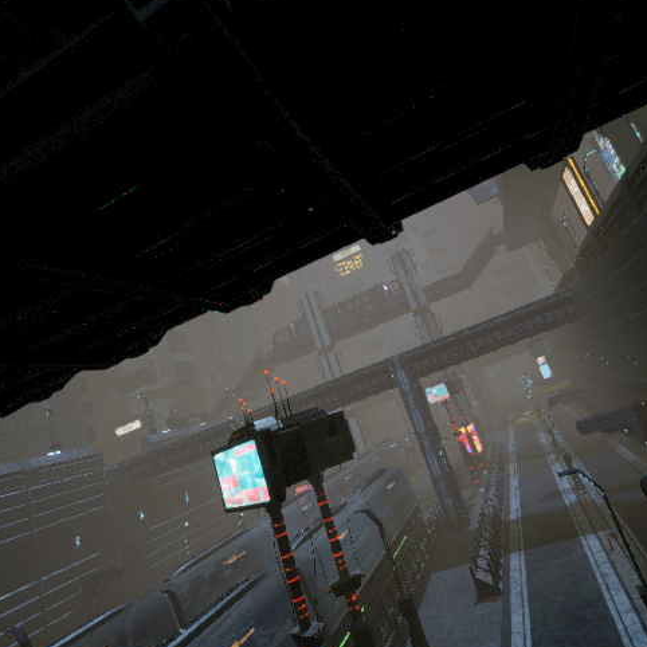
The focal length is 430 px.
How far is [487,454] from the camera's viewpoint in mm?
49816

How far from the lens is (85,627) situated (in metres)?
17.0

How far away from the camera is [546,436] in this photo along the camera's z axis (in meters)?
46.9

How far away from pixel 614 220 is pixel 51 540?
40.5 m

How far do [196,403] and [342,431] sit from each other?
7347 cm

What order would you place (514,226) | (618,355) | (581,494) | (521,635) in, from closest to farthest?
(521,635), (618,355), (581,494), (514,226)

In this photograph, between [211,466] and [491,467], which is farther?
[211,466]

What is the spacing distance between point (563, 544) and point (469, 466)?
15.3m

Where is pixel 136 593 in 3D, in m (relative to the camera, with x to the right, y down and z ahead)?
(-14.86, 21.71, 37.37)

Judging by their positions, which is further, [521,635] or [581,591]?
[581,591]

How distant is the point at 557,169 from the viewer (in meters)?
35.5

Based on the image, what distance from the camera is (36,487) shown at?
33604mm

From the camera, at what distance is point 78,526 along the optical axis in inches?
1392

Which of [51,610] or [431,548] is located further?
[51,610]

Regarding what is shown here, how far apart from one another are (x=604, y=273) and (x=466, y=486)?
26413 mm

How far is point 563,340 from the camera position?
1556 inches

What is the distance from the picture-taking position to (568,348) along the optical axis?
126 feet

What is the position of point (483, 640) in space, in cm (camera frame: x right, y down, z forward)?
(592, 1155, 1581)

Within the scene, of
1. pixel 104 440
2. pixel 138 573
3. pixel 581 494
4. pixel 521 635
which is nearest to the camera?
pixel 521 635

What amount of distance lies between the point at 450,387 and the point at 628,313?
1931 centimetres

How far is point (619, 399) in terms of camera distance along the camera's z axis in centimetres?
2667

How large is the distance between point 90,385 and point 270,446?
78.8m

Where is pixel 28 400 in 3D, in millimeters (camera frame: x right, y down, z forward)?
(-2913, 756, 4623)
